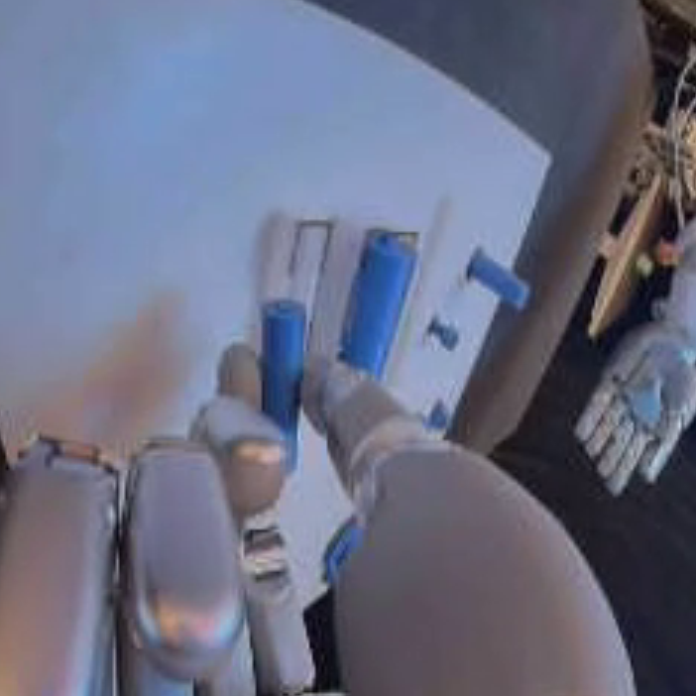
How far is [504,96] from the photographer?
9.12 inches

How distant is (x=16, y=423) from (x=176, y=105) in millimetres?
98

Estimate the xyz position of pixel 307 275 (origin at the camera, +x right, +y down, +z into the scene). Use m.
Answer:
(-0.018, -0.027, 0.181)

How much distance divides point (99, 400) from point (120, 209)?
5.7cm

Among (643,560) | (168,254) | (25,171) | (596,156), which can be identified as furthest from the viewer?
(643,560)

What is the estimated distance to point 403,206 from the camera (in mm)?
208

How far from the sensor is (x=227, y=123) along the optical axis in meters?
0.13

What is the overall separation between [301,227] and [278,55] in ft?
0.19

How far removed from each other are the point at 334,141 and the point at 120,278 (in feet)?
0.30

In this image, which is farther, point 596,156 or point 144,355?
point 596,156

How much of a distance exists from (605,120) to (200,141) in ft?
1.45

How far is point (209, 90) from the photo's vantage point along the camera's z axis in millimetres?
117

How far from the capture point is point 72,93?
0.09 metres

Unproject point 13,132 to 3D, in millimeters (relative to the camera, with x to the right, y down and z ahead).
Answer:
(-84, -51, 79)

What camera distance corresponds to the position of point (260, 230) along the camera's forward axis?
154 millimetres

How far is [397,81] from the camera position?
0.555ft

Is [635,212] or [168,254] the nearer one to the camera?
[168,254]

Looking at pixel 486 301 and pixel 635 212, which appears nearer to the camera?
pixel 486 301

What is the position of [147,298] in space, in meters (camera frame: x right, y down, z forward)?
(-0.069, -0.016, 0.131)

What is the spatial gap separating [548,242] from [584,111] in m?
0.12

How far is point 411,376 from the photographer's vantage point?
29.8 centimetres

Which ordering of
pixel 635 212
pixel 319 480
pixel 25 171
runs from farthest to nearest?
1. pixel 635 212
2. pixel 319 480
3. pixel 25 171

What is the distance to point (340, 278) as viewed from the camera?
19.7cm
